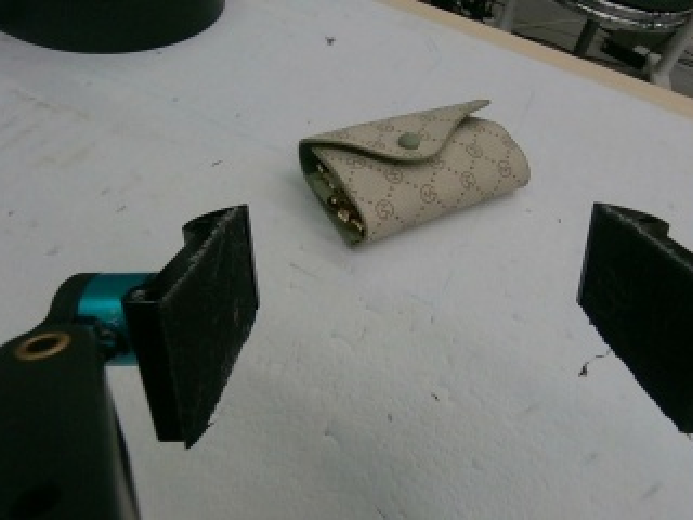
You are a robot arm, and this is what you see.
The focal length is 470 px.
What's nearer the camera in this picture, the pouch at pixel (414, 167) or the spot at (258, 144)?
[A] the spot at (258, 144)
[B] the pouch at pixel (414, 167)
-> B
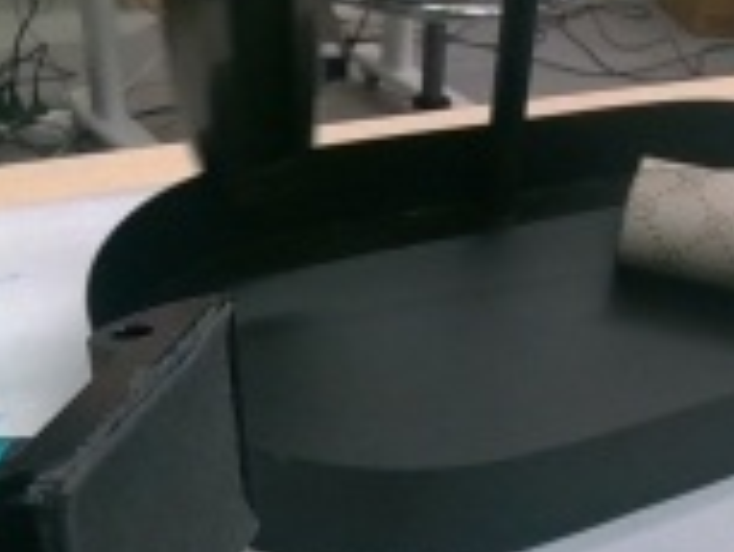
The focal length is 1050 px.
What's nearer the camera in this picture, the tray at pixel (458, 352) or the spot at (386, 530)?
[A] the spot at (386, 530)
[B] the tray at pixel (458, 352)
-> A
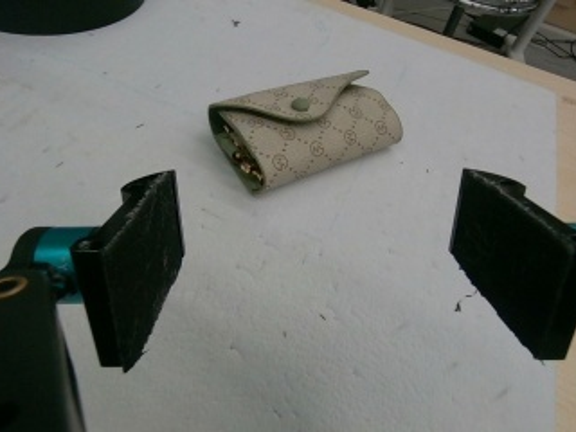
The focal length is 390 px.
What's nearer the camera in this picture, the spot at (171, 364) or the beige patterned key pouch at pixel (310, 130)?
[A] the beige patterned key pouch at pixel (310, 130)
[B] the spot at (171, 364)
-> B
